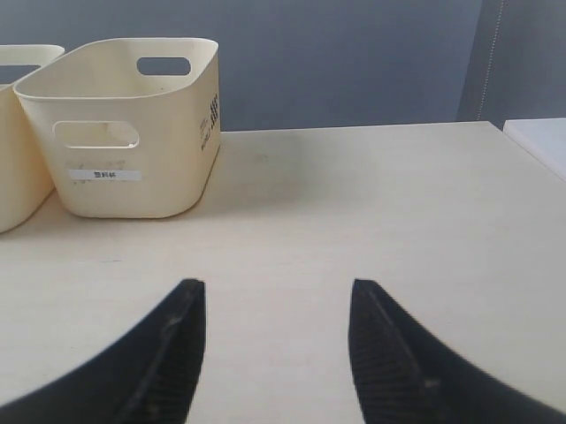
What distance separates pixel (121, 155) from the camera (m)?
0.426m
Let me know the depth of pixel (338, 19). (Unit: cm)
88.9cm
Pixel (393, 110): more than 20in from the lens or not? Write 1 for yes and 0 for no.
1
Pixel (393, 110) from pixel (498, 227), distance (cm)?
58.5cm
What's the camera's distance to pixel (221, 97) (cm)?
96.7cm
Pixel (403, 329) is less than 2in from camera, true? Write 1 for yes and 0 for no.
0
